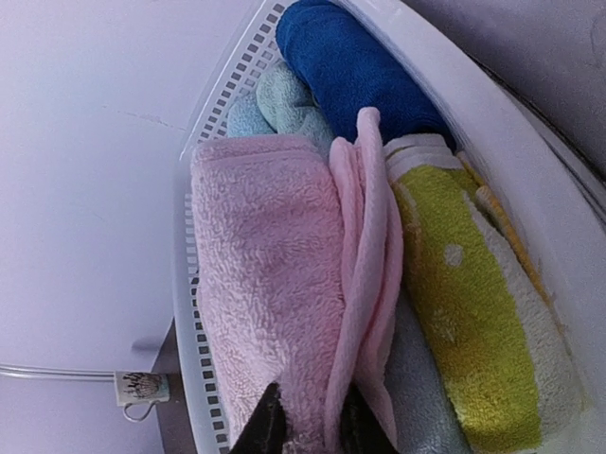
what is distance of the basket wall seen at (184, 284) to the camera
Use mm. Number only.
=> 262
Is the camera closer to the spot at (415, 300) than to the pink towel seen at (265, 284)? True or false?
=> False
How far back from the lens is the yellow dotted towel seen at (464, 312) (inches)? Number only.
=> 4.1
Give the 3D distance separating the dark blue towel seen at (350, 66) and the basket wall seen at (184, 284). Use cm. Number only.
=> 21.6
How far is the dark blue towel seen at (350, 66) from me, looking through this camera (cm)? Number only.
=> 15.8
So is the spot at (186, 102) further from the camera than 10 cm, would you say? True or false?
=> True
